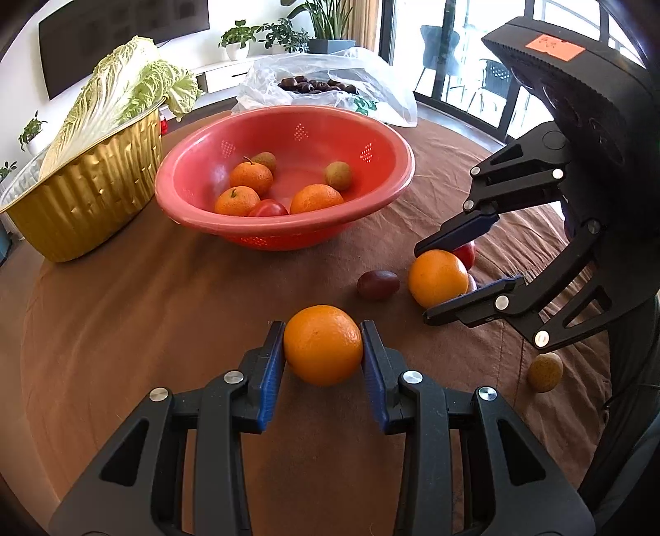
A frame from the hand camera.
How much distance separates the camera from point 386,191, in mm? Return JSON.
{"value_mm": 133}
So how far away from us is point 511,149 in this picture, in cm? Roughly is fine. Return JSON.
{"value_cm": 12}
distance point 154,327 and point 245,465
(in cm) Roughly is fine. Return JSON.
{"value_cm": 10}
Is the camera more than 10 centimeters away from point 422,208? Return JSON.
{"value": true}
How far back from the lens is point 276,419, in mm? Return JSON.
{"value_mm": 111}
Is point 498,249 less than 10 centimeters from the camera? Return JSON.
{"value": false}
